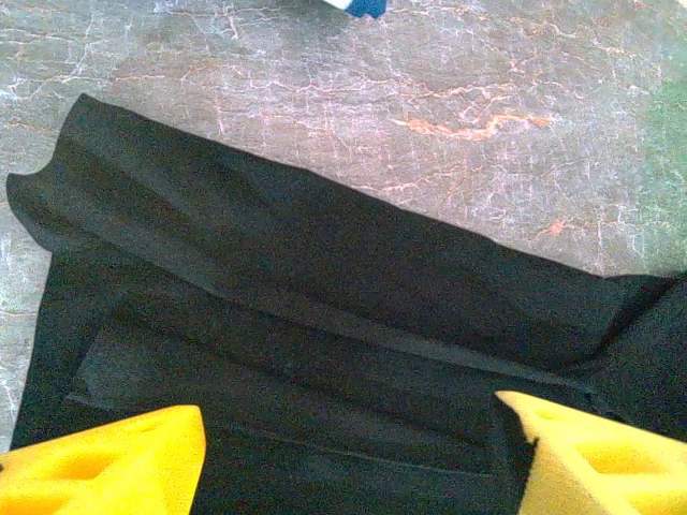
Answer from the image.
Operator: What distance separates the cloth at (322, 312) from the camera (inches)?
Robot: 11.1 inches
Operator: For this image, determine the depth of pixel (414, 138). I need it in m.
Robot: 0.329 metres
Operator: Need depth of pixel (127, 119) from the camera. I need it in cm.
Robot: 24.3 centimetres
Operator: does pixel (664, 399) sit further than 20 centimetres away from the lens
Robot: yes
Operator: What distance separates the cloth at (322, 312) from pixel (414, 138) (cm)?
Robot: 15.4 centimetres
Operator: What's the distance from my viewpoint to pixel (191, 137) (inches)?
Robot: 10.1 inches
